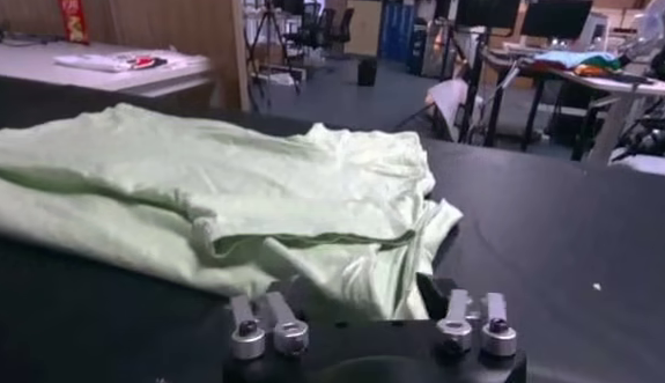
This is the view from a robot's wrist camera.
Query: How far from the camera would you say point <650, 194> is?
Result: Depth: 456 mm.
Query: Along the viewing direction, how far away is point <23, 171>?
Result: I'd estimate 346 mm.
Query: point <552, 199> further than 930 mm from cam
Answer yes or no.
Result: no
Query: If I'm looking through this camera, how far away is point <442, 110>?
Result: Around 3039 mm.
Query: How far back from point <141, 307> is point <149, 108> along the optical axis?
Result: About 420 mm.
